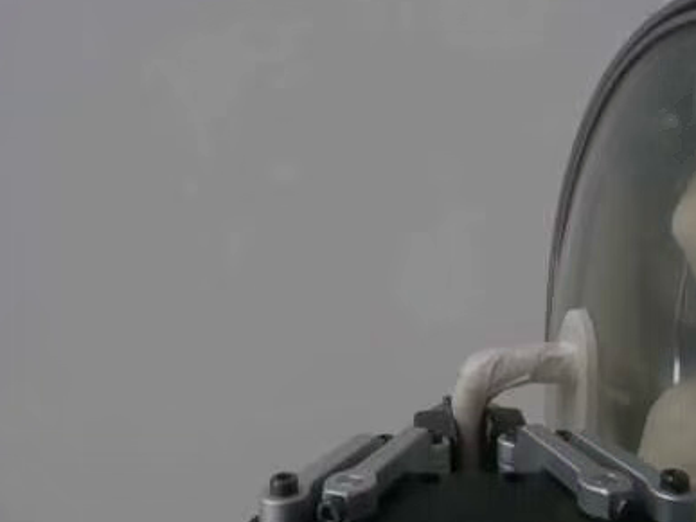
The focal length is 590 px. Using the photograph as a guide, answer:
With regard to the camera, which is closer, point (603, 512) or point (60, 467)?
point (603, 512)

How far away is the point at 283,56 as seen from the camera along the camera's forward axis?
0.499 metres

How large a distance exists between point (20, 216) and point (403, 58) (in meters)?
0.329

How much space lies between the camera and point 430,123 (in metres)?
0.488

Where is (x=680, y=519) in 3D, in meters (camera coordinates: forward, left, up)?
(0.137, -0.084, -0.065)

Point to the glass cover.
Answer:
(644, 306)

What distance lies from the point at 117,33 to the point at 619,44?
1.359ft

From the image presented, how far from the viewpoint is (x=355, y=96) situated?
49.3 centimetres

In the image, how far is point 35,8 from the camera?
512 millimetres

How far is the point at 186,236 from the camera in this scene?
0.496 metres

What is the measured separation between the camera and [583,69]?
482 millimetres

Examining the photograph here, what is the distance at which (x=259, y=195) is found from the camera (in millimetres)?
494

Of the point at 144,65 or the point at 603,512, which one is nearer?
the point at 603,512

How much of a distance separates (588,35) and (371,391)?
0.351 meters

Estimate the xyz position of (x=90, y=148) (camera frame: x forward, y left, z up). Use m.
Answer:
(0.503, 0.201, 0.089)

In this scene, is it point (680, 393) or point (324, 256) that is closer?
point (680, 393)

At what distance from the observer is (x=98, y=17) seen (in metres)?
0.509

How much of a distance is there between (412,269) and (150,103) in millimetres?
249
